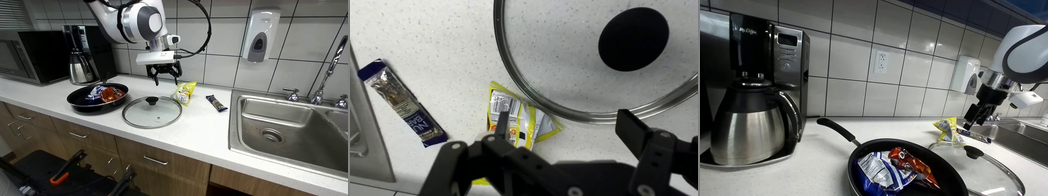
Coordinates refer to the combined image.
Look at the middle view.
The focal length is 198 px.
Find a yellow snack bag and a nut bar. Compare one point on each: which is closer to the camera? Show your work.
Yellow snack bag: pixel (518, 112), depth: about 26.9 cm
Nut bar: pixel (403, 104), depth: about 30.8 cm
Compare the depths: 26.9 < 30.8
Closer: yellow snack bag
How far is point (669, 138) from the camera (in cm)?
10.8
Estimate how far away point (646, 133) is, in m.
0.120
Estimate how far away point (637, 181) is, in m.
0.072
